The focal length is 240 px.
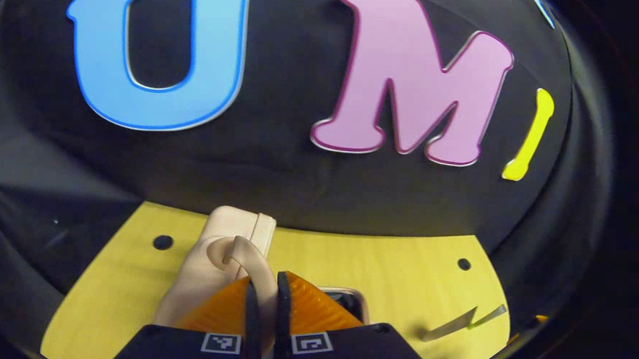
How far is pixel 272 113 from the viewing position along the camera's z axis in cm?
31.6

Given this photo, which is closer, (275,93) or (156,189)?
(275,93)

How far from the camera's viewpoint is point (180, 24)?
0.193 meters

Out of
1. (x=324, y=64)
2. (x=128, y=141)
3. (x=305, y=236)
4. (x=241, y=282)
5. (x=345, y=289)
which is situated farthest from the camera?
(x=305, y=236)

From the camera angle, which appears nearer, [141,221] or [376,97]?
[376,97]

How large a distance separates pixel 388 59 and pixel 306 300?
322mm

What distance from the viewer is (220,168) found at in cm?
39.3

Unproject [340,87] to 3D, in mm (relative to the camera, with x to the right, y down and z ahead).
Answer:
(35, -142, 297)

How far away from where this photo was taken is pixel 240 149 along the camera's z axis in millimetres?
361

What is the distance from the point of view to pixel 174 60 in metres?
0.226

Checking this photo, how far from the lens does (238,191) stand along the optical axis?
44.8cm

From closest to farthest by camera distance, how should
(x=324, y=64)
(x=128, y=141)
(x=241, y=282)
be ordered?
(x=241, y=282)
(x=324, y=64)
(x=128, y=141)

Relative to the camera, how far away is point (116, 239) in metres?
0.408

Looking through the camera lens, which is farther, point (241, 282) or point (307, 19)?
point (307, 19)

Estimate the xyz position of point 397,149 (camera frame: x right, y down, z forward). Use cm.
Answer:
(13.6, -5.5, 38.3)

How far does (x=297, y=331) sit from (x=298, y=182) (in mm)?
366

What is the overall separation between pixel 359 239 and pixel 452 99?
47.6 centimetres

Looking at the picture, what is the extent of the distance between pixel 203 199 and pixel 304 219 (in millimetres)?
243

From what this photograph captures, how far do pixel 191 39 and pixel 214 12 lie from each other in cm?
5.1

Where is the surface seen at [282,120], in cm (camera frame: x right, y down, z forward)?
(-5.2, -9.8, 32.7)

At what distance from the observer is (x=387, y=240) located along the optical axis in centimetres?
65.0

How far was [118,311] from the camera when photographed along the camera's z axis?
258 millimetres

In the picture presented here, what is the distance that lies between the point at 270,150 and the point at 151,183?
1.048 ft
